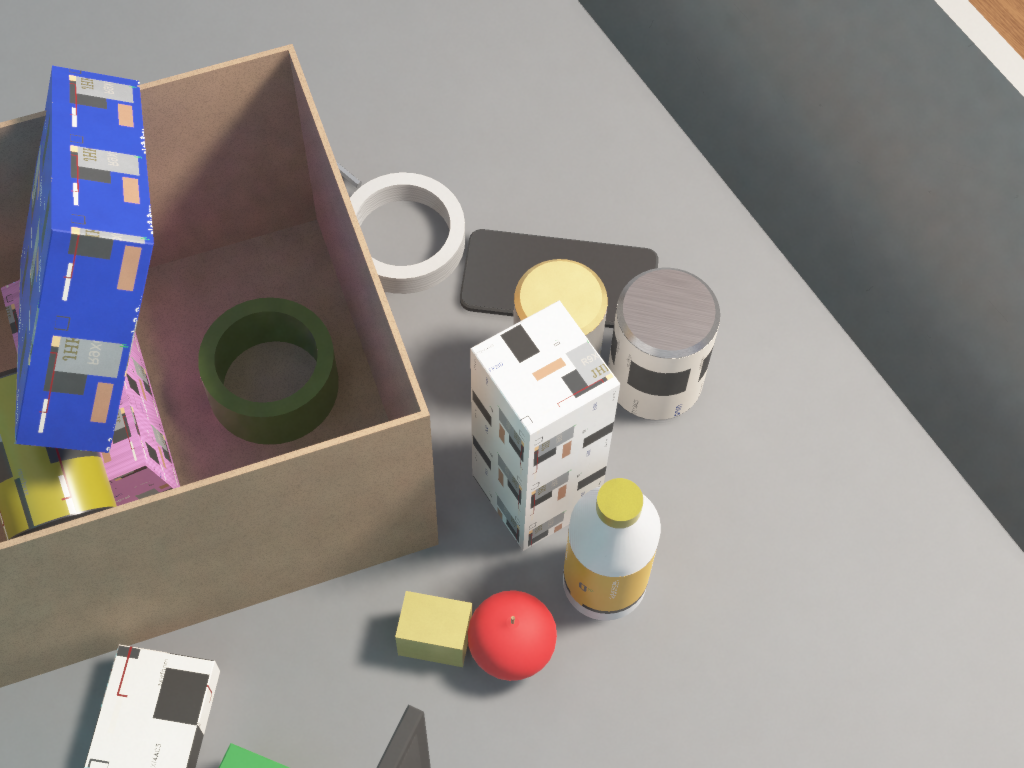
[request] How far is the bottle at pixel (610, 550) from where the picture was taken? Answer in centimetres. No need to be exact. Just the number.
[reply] 108
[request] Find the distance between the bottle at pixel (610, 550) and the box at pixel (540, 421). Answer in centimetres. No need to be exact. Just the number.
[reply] 11
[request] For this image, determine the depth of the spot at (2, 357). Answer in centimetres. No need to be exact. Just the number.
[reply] 126
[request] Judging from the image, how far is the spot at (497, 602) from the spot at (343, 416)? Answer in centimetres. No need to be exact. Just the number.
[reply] 21
